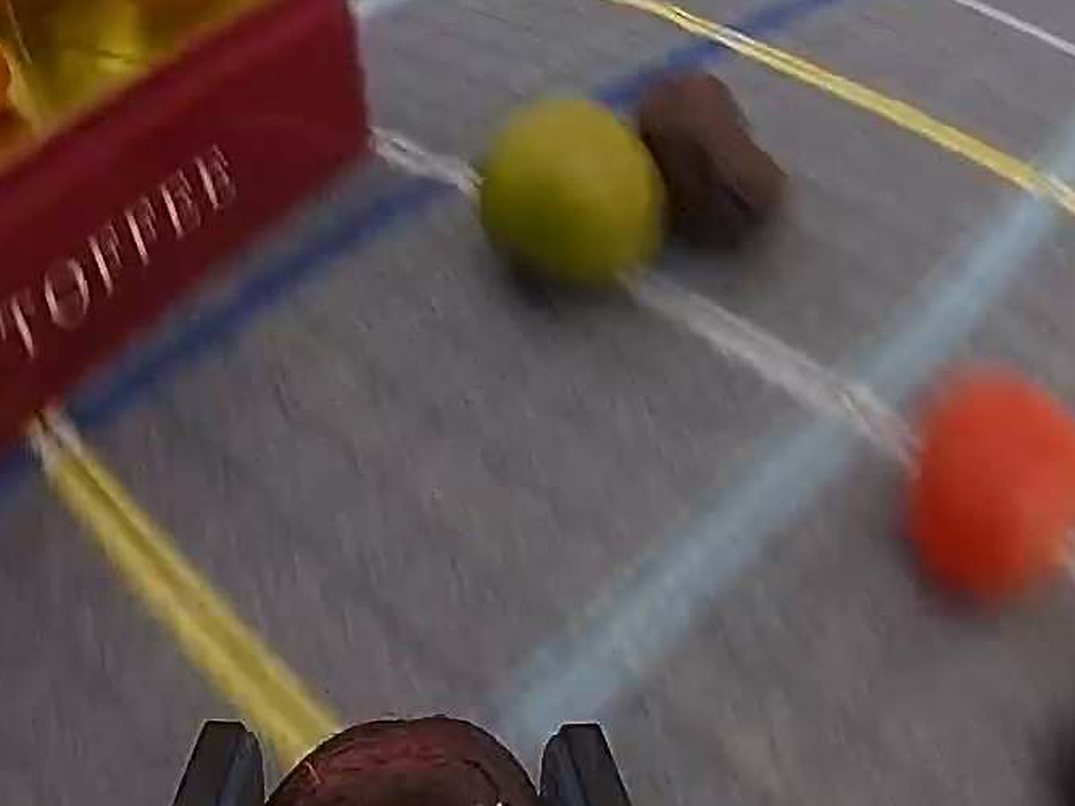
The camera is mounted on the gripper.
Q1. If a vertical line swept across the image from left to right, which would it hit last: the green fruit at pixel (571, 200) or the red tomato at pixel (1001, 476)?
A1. The red tomato

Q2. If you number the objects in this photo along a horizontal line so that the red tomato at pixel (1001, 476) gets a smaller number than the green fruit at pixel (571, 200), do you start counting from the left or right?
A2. Right

